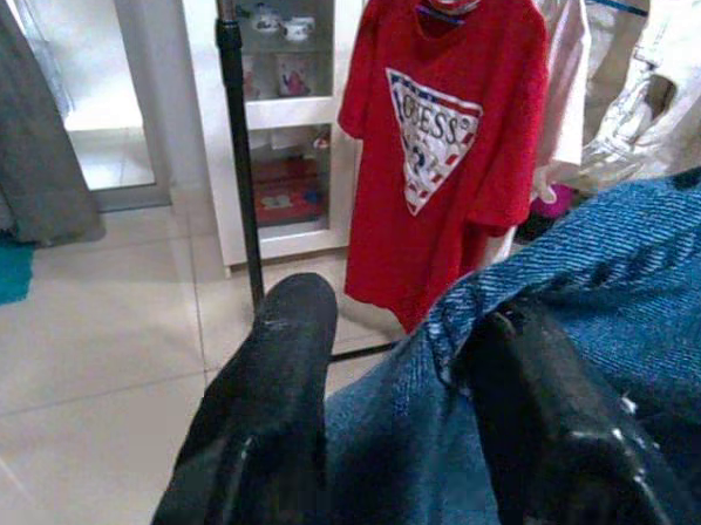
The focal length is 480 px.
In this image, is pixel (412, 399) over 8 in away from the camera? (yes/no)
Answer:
no
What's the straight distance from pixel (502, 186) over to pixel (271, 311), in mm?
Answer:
around 606 mm
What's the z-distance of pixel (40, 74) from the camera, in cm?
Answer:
around 103.9 cm
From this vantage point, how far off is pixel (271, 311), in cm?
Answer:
around 7.9 cm
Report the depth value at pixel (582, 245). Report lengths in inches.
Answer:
around 3.3 in
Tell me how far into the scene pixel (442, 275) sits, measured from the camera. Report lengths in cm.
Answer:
around 79.6 cm
